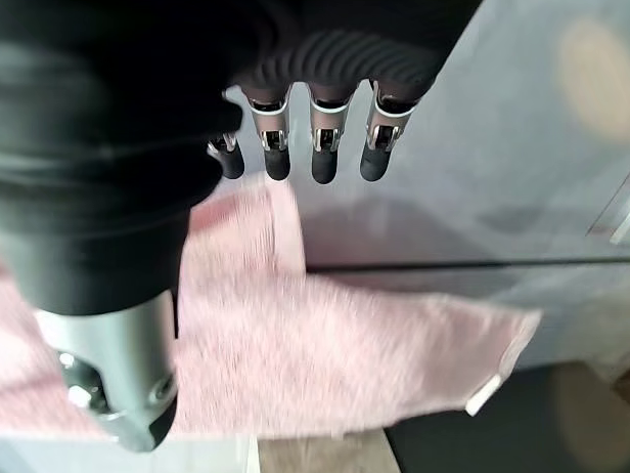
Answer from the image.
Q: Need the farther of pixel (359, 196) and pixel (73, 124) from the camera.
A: pixel (359, 196)
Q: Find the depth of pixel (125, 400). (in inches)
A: 2.6 inches
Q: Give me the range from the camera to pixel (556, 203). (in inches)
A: 15.5 inches
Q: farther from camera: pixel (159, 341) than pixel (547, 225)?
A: nope
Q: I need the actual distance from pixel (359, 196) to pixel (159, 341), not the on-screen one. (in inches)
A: 11.1 inches
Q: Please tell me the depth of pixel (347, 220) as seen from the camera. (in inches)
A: 13.4 inches
